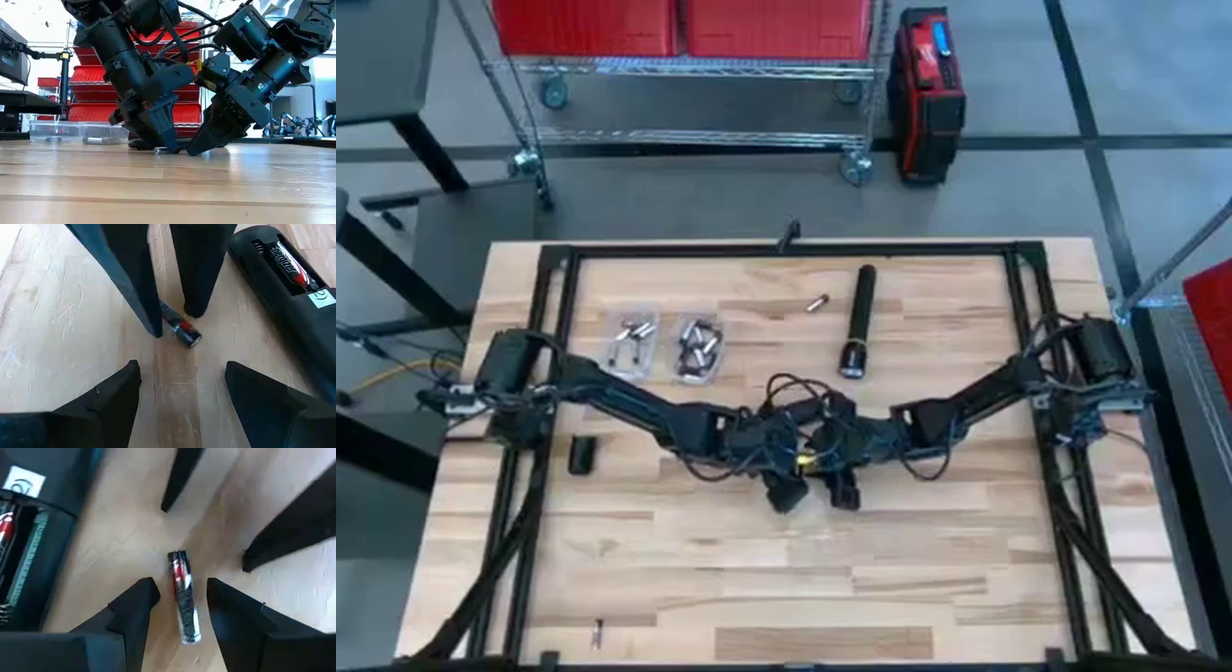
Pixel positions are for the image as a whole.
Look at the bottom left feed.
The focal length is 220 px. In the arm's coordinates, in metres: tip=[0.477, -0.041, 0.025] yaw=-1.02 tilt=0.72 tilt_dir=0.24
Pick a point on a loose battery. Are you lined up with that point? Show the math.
Loose battery: at (183, 596)
Going straight down, the gripper lands at: (180, 589)
Offset right in the image ≈ 0.000 m
Offset up in the image ≈ -0.004 m
Image right, in the arm's axes = (cos(yaw), sin(yaw)) = (cos(-1.02), sin(-1.02)) = (0.523, -0.852)
Image up, in the arm's axes = (-sin(yaw), cos(yaw)) = (0.852, 0.523)
Move = offset right · image right + offset up · image up = 0.000 · (0.523, -0.852) + (-0.004) · (0.852, 0.523) = (-0.003, -0.002) m
Goal = tip + move = (0.477, -0.041) + (-0.003, -0.002) = (0.474, -0.043) m
Length of the move = √((-0.003)² + (-0.002)²) = 0.004 m
Lined up (within 0.02 m)? 0.004 < 0.02, so yes
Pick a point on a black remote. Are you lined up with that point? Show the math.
Black remote: at (22, 529)
Going straight down, the gripper lands at: (180, 589)
Offset right in the image ≈ -0.068 m
Offset up in the image ≈ 0.016 m
Image right, in the arm's axes = (cos(yaw), sin(yaw)) = (cos(-1.02), sin(-1.02)) = (0.523, -0.852)
Image up, in the arm's axes = (-sin(yaw), cos(yaw)) = (0.852, 0.523)
Move = offset right · image right + offset up · image up = -0.068 · (0.523, -0.852) + 0.016 · (0.852, 0.523) = (-0.022, 0.066) m
Goal = tip + move = (0.477, -0.041) + (-0.022, 0.066) = (0.455, 0.025) m
Length of the move = √((-0.022)² + 0.066²) = 0.070 m
Lined up (within 0.02 m)? 0.070 ≥ 0.02, so no
